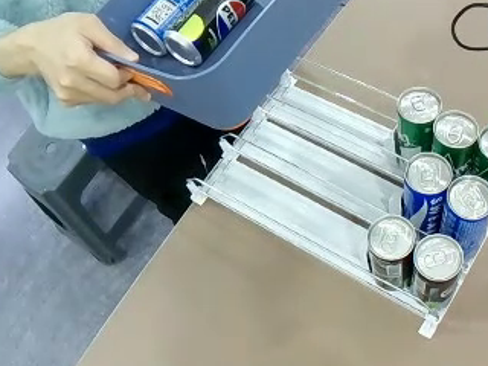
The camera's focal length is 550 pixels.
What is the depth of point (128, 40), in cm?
59.2
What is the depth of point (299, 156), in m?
0.77
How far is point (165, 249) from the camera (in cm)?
74.5
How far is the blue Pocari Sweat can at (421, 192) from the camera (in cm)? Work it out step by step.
Physical size ~ 4.6 cm
Opposite edges: (405, 188), (446, 198)
Size in pixels = sqrt((446 - 405)**2 + (198 - 188)**2) = 42 px
Distance = focal length * physical size / size in pixels = 550 * 4.6 / 42 = 60.2 cm
